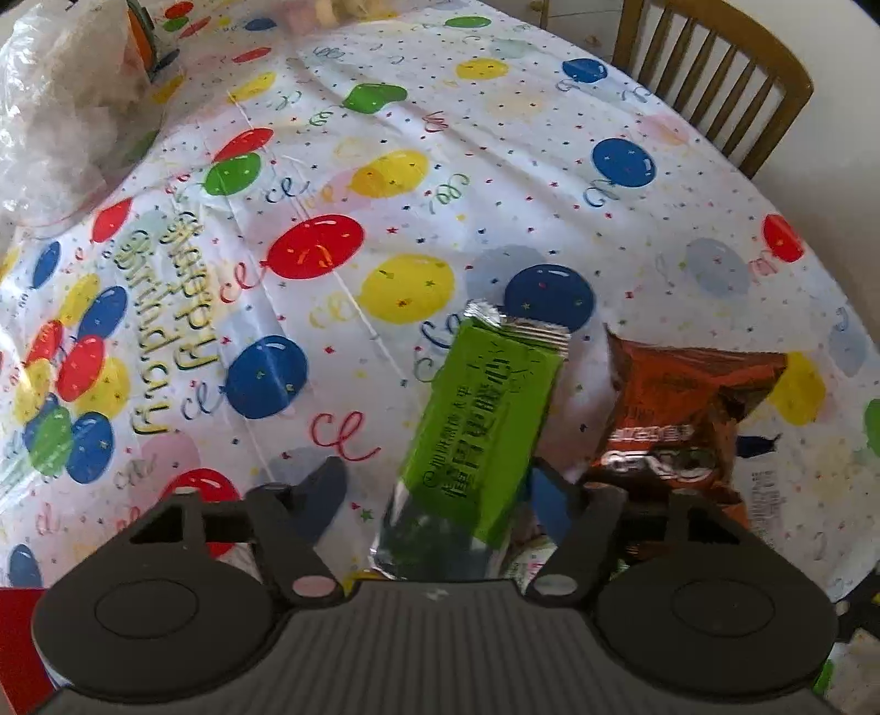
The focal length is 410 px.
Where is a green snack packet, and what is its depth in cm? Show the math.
Position in the image: (484, 417)
Edges: (416, 432), (528, 468)
Span in pixels = sqrt((528 - 416)^2 + (468 - 432)^2) = 118 px
Real span ≈ 4.0 cm
Depth = focal length * real span / span in pixels = 410 * 4.0 / 118 = 13.9 cm
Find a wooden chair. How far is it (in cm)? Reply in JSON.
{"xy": [715, 82], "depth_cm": 55.6}
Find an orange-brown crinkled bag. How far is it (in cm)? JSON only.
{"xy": [676, 417], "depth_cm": 11.1}
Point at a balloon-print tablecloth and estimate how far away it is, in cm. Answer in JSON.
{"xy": [384, 110], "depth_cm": 24.5}
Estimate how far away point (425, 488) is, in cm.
13.4
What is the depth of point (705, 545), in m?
0.060
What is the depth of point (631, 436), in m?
0.119
